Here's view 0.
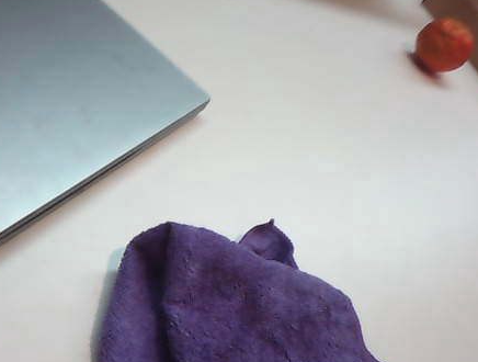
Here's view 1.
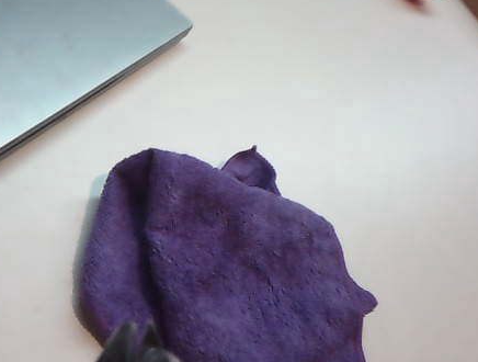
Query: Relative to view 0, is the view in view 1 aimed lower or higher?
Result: lower
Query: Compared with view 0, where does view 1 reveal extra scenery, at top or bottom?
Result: bottom
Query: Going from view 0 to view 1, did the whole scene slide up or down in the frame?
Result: up
